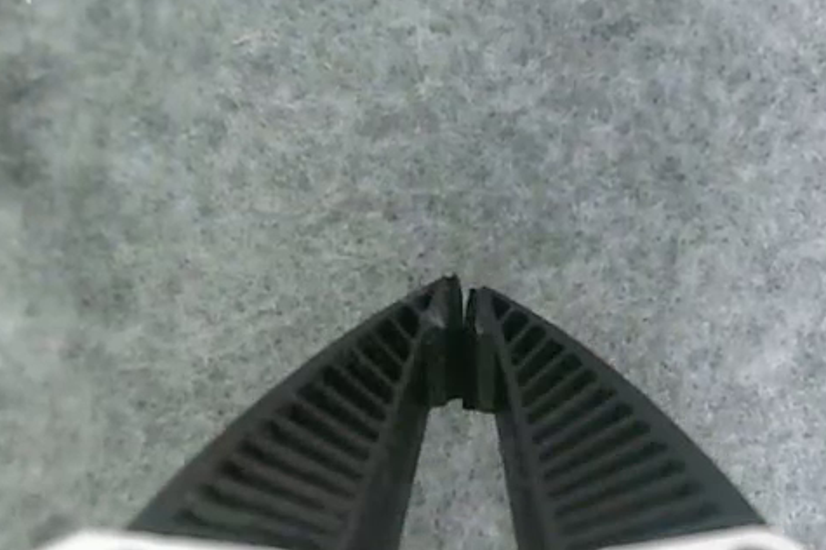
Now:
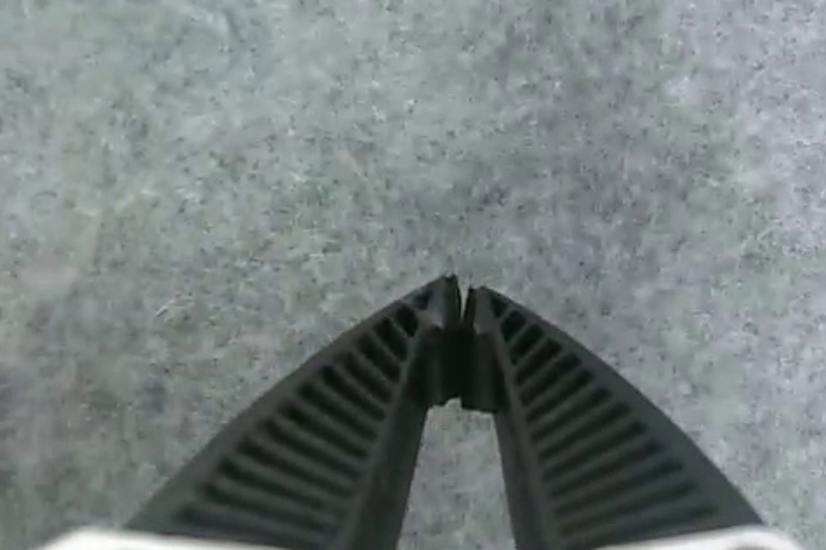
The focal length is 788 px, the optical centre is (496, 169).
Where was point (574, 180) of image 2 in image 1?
[710, 38]
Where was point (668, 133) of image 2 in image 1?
[818, 19]
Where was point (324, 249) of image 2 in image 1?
[430, 31]
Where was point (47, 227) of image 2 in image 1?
out of view
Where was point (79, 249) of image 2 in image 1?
out of view
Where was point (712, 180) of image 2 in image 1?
out of view
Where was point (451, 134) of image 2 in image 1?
out of view
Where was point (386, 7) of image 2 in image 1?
out of view
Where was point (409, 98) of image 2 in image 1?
out of view
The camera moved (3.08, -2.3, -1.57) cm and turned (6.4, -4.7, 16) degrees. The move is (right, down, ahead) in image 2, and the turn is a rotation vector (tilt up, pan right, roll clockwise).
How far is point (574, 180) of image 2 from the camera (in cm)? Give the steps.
Match in image 1: (710, 38)
Lens distortion: small
Without the rotation = (710, 38) rotated by (-6.4, 4.7, -16) degrees = (743, 61)
Disparity in x = 743 − 574 = 169 px
Pixels from centre = 743 − 496 = 247 px
Depth = (focal length × move right − pixels from centre × move ahead) ÷ disparity = (788 × 3.08 − 247 × (-1.57)) ÷ 169 = (2427.04 − (-387.79)) ÷ 169 = 2814.83 ÷ 169 = 16.7 cm
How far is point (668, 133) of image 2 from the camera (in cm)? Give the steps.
Match in image 1: (818, 19)
Lens distortion: small
Without the rotation = (818, 19) rotated by (-6.4, 4.7, -16) degrees = (844, 11)
Disparity in x = 844 − 668 = 176 px
Pixels from centre = 844 − 496 = 348 px
Depth = (focal length × move right − pixels from centre × move ahead) ÷ disparity = (788 × 3.08 − 348 × (-1.57)) ÷ 176 = (2427.04 − (-546.36)) ÷ 176 = 2973.4 ÷ 176 = 16.9 cm
